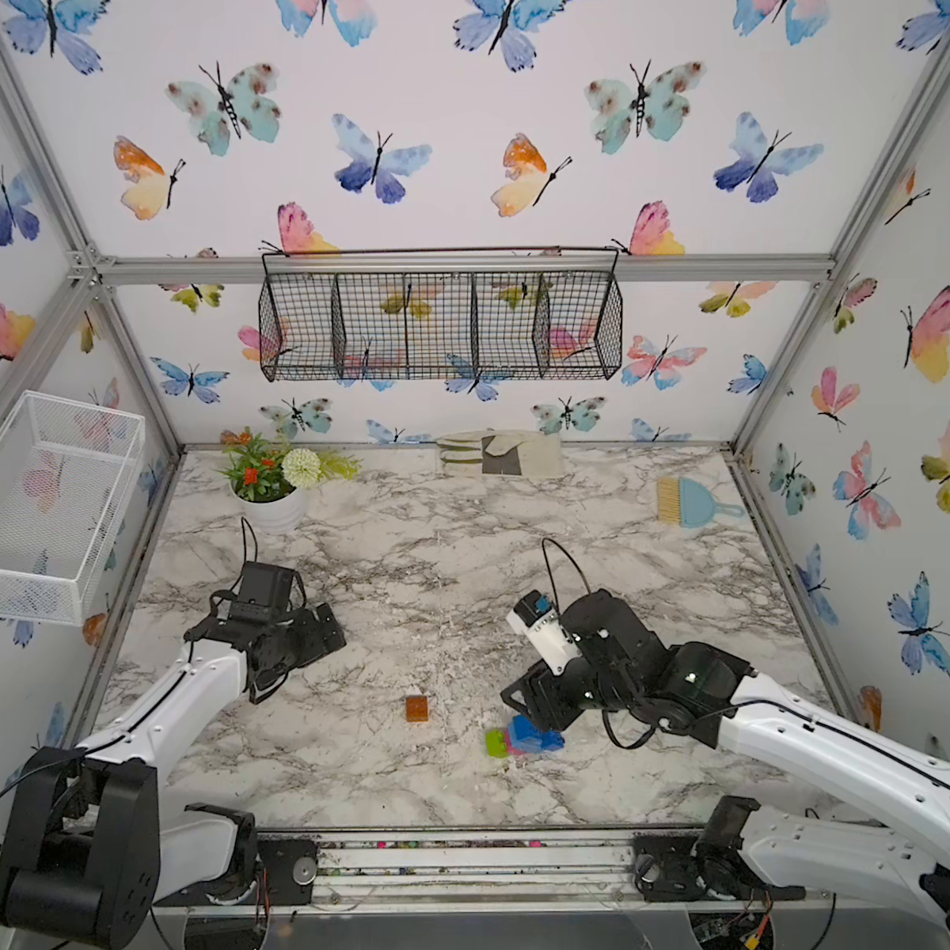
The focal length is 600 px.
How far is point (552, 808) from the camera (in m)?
0.805
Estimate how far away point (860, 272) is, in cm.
93.6
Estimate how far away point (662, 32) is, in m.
0.741
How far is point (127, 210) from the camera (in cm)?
89.6
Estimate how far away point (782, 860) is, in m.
0.595
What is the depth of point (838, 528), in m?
0.973
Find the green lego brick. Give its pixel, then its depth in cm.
(495, 744), 83.5 cm
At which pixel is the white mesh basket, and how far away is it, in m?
(47, 497), 0.894 m
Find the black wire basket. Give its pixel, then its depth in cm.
(364, 313), 99.2 cm
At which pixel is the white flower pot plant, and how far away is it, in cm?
(268, 479), 98.7 cm
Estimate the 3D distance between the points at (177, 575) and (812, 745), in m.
0.938
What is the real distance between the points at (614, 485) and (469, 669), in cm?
48.8
